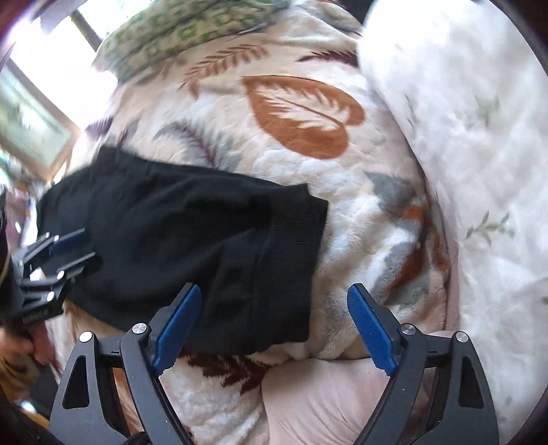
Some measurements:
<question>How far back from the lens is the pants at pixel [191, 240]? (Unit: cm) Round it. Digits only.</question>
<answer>16</answer>
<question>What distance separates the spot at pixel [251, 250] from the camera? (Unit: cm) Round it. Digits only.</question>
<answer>14</answer>
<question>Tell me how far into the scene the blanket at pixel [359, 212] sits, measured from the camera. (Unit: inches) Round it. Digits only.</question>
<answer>6</answer>
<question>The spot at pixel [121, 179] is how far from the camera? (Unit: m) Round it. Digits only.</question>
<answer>0.20</answer>
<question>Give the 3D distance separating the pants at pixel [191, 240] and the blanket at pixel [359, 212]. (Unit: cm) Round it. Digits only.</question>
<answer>13</answer>
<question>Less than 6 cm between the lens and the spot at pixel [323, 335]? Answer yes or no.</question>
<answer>no</answer>
